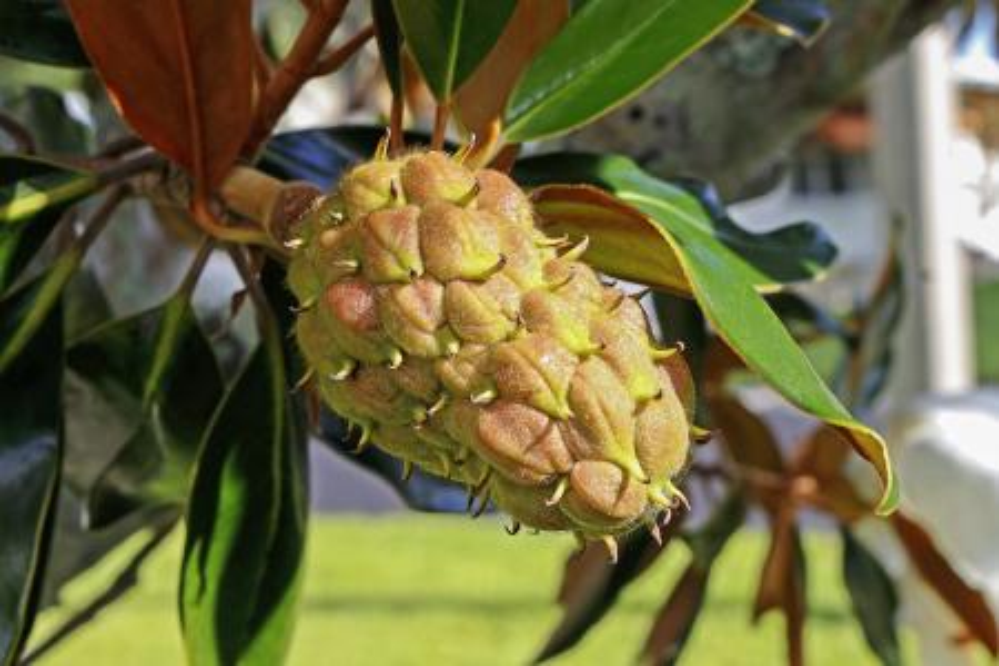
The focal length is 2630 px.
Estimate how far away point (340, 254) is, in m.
0.553
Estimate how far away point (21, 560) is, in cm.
63.3
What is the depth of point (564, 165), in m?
0.702
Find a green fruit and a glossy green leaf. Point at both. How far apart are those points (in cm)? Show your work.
Green fruit: at (489, 347), depth ≈ 53.5 cm
Glossy green leaf: at (718, 294), depth ≈ 56.5 cm
Offset in the image plane ≈ 5.0 cm
Depth offset = 56.5 - 53.5 = 3.0 cm
Total distance = sqrt(offset in the image plane^2 + depth offset^2) = sqrt(5.0^2 + 3.0^2) = 5.8 cm
